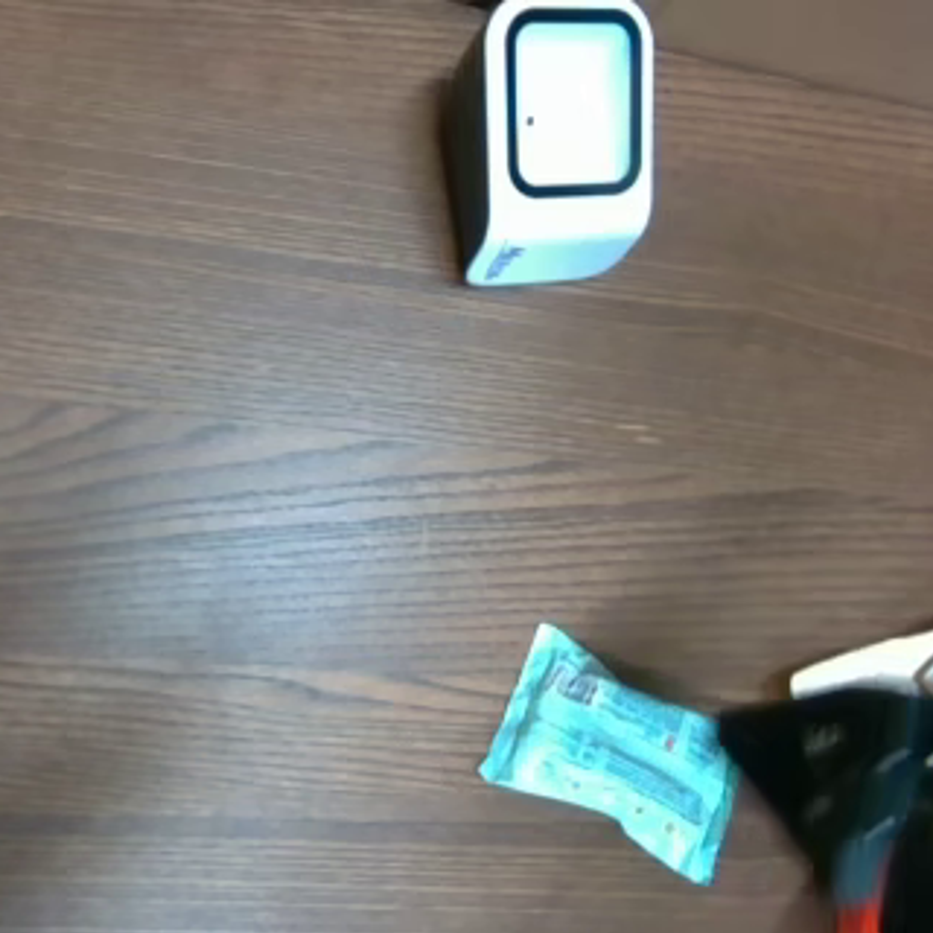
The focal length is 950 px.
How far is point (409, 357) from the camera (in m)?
0.501
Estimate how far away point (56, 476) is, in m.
0.452
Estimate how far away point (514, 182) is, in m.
0.452
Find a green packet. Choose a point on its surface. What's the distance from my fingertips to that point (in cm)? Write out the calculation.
Where the fingertips would meet: pixel (344, 863), depth ≈ 9.5 cm
Green packet: pixel (596, 747), depth ≈ 49.5 cm
Ahead = object depth - fingertip depth = 49.5 - 9.5 = 40.0 cm
Right of the fingertips ≈ 12.8 cm
Down from the fingertips ≈ 8.1 cm
Distance = sqrt(ahead^2 + right^2 + down^2) = sqrt(40.0^2 + 12.8^2 + 8.1^2) = 42.8 cm
